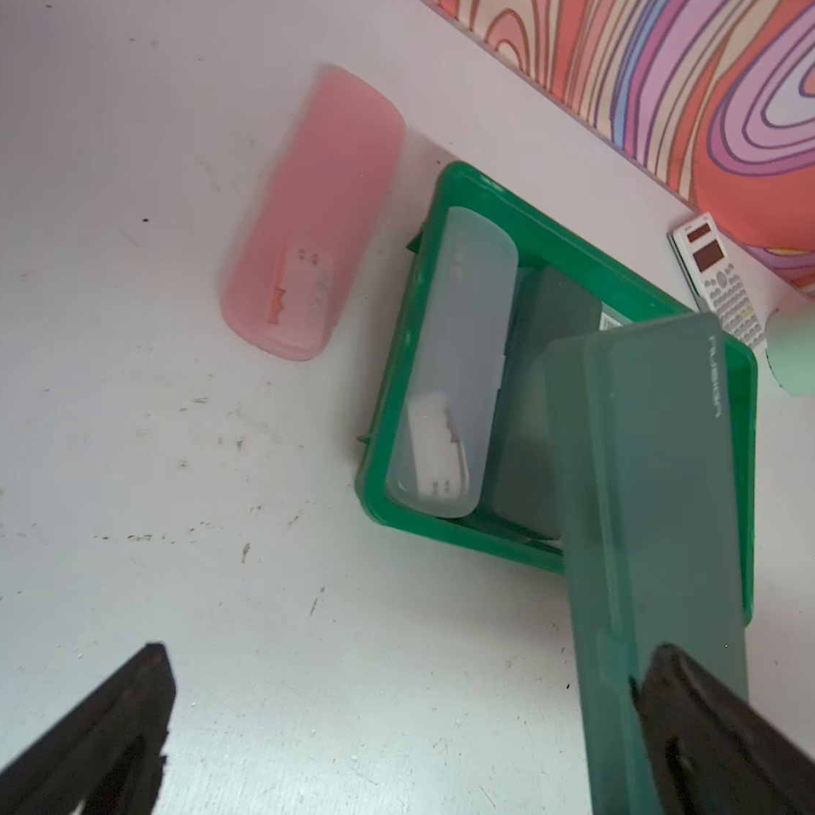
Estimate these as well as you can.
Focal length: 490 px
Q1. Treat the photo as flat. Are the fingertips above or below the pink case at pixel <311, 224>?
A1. Below

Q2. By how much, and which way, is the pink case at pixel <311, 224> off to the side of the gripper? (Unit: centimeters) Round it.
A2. Left 7 centimeters

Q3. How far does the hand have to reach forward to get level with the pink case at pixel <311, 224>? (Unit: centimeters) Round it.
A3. 29 centimeters

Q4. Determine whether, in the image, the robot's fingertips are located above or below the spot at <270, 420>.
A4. Below

